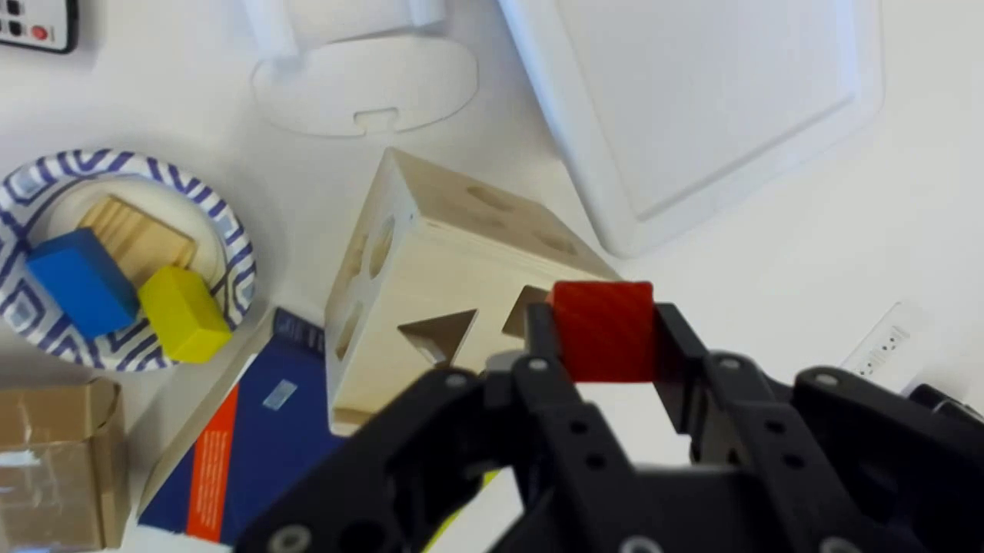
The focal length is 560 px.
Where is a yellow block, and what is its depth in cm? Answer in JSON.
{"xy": [179, 306], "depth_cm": 35.3}
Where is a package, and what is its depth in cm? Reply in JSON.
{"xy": [63, 435], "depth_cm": 36.1}
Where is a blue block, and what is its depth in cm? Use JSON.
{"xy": [73, 267], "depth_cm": 33.2}
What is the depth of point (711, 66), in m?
0.333
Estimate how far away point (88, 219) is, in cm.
35.8
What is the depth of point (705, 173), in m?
0.344
